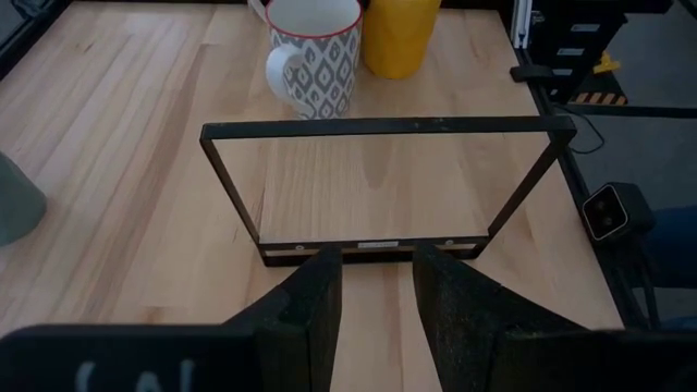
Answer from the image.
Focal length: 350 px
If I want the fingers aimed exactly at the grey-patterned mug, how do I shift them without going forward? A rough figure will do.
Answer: 0.04 m to the left, 0.06 m up
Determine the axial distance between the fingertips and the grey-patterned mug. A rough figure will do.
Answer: 0.23 m
